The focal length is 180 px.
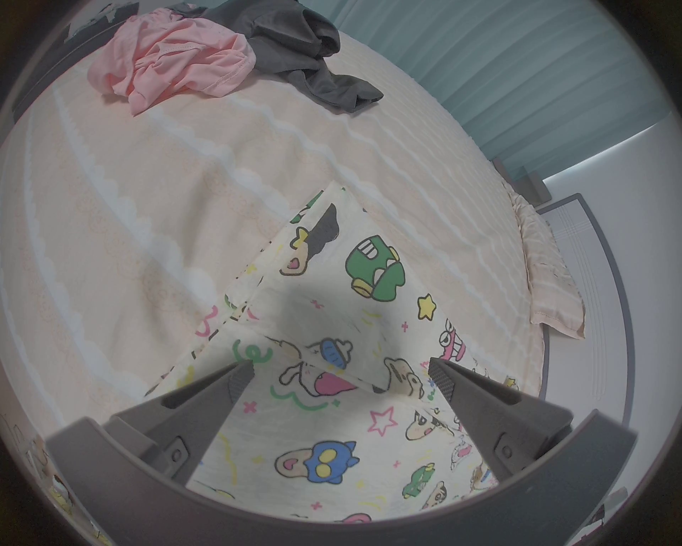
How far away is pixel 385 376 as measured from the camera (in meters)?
0.106

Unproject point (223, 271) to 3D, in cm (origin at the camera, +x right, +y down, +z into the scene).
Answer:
(-6.9, -0.1, 9.8)

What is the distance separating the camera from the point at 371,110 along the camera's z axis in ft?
0.774

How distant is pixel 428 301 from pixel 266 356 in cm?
13.1

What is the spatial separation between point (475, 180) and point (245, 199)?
0.557 metres

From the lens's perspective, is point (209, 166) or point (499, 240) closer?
point (209, 166)

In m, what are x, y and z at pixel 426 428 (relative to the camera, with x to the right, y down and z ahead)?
(0.074, 0.134, 0.120)

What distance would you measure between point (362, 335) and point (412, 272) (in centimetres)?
6.7

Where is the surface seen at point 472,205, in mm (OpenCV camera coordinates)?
(272, -139, 317)

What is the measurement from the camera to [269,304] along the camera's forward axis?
98 millimetres

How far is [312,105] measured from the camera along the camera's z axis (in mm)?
174

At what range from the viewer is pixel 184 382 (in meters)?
0.066

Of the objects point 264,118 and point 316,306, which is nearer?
point 316,306

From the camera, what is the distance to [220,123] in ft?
0.388

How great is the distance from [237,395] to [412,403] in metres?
0.122

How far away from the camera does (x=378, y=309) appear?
0.129m

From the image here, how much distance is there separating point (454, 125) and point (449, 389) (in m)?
0.958

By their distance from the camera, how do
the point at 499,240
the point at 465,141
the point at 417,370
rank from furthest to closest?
the point at 465,141 → the point at 499,240 → the point at 417,370

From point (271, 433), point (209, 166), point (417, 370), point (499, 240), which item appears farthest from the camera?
point (499, 240)

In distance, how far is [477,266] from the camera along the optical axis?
251 millimetres

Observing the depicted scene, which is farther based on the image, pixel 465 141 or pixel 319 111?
pixel 465 141

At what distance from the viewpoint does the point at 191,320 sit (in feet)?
0.273

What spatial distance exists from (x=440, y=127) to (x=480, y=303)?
0.521 m
